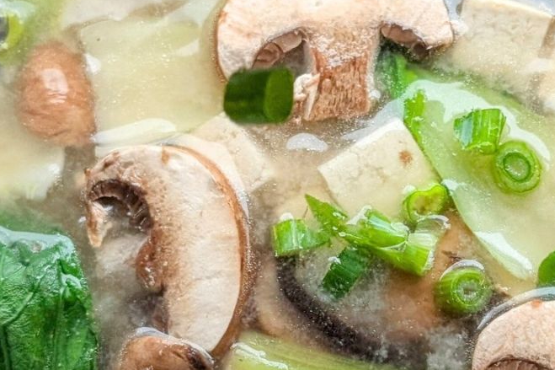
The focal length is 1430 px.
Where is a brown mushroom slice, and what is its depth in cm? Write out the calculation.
Location: (328, 28)
Opposite edges: (215, 34), (450, 22)
Size in pixels = √((450 − 215)² + (34 − 22)²) = 235 px
True size ≈ 4.3 cm
Distance = focal length × true size / size in pixels = 1430 × 4.3 / 235 = 26.2 cm
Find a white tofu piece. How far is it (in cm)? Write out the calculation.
Location: (498, 40)
Opposite edges: (461, 6), (533, 70)
Size in pixels = √((533 − 461)² + (70 − 6)²) = 96 px
True size ≈ 1.8 cm
Distance = focal length × true size / size in pixels = 1430 × 1.8 / 96 = 26.8 cm
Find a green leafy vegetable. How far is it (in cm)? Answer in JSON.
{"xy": [32, 346], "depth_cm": 25.2}
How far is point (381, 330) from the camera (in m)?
0.255
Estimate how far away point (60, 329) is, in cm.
25.3
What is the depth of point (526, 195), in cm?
25.8
